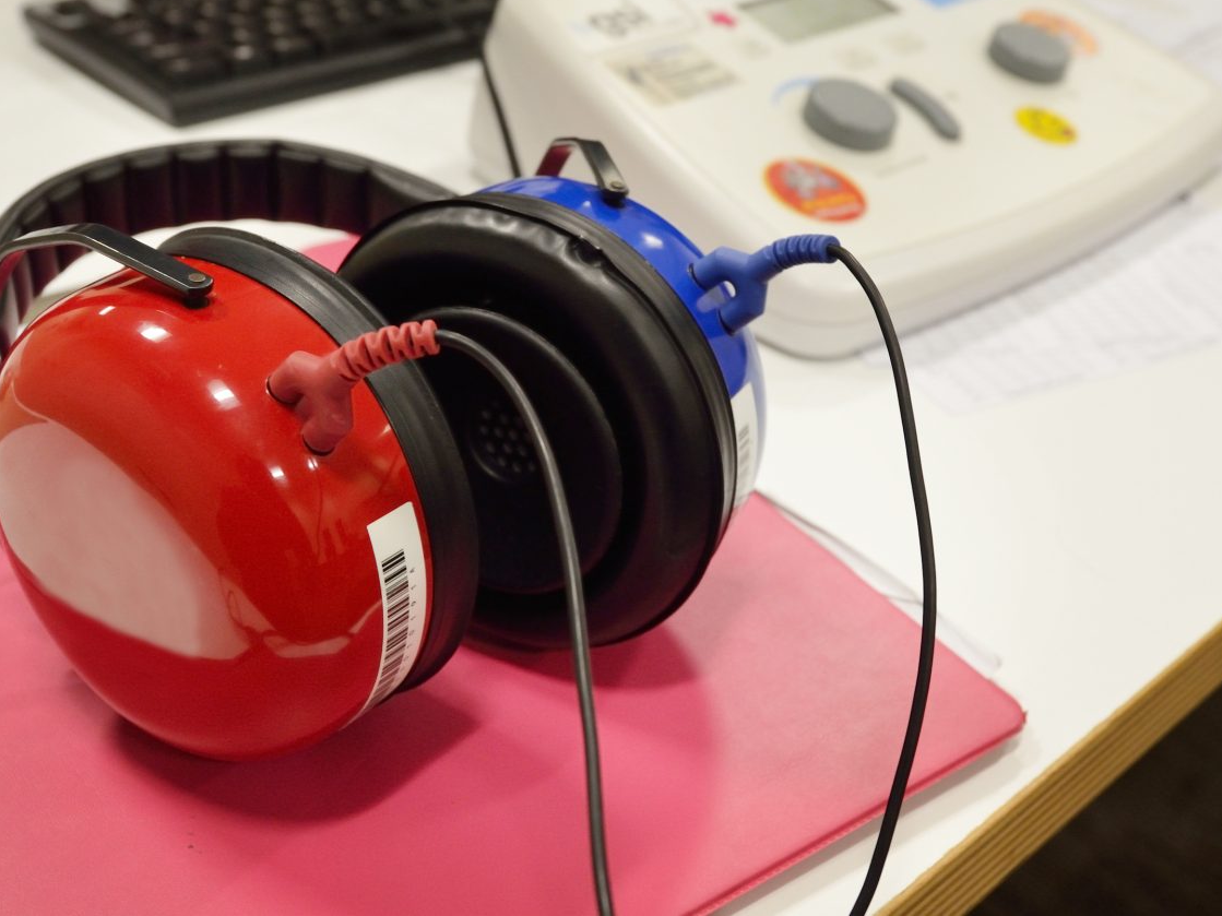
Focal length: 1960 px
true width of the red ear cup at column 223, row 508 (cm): 9
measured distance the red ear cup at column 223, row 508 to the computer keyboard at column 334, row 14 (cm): 42
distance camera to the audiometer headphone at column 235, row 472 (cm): 38
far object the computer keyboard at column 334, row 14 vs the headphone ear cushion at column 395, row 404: computer keyboard
